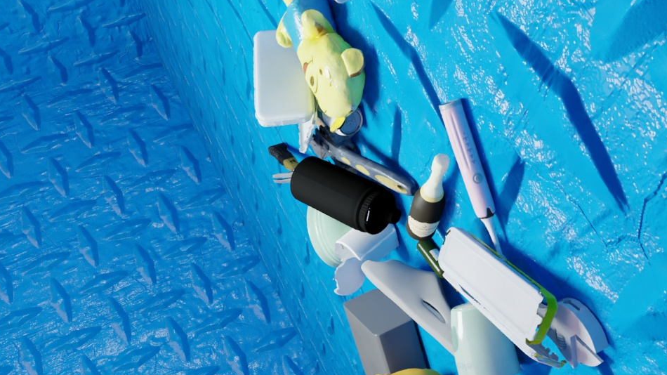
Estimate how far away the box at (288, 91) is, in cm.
110.4
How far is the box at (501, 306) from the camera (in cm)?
77.9
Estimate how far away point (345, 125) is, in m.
1.046
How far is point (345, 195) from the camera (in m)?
1.064
